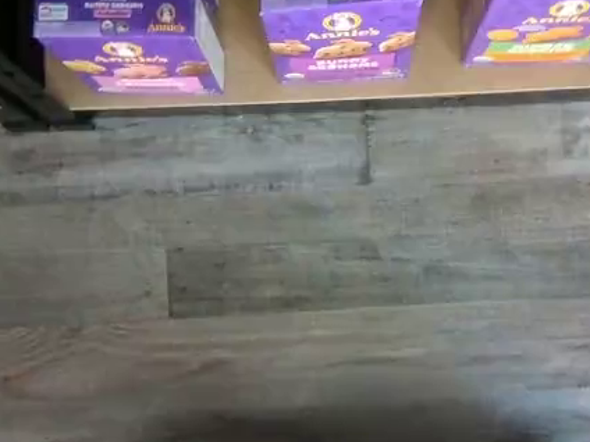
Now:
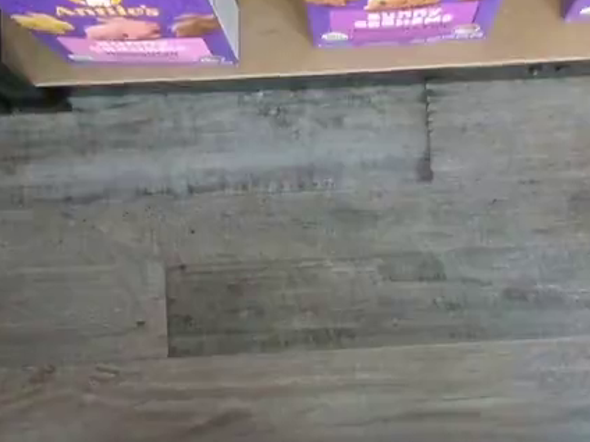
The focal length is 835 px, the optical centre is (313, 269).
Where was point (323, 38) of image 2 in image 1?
[286, 77]
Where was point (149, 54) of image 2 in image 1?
[158, 88]
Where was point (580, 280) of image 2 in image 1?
[481, 259]
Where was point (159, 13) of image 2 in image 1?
[167, 60]
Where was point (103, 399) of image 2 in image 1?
[118, 350]
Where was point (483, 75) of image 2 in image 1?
[409, 105]
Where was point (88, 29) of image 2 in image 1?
[116, 71]
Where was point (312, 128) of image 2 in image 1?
[279, 143]
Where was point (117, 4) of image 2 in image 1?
[139, 55]
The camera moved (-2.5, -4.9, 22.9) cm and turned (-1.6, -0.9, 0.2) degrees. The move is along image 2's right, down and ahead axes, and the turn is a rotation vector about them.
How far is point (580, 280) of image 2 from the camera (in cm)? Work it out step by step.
In image 1: (481, 259)
Lens distortion: small
Without the rotation = (481, 259) rotated by (1.6, 0.9, -0.2) degrees = (495, 235)
Parallax in x = 495 − 580 = -85 px
Pixels from centre = 495 − 313 = 182 px
Depth = (focal length × move right − pixels from centre × move ahead) / parallax = (835 × (-2.5) − 182 × 22.9) / (-85) = (-2087.5 − 4167.8) / (-85) = -6255.3 / (-85) = 73.6 cm
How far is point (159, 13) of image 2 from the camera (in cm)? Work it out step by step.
In image 1: (167, 60)
Lens distortion: small
Without the rotation = (167, 60) rotated by (1.6, 0.9, -0.2) degrees = (179, 36)
Parallax in y = 36 − 13 = 23 px
Pixels from centre = 36 − 269 = -233 px
Depth = (focal length × move down − pixels from centre × move ahead) / parallax = (835 × (-4.9) − (-233) × 22.9) / 23 = (-4091.5 − (-5335.7)) / 23 = 1244.2 / 23 = 54.1 cm
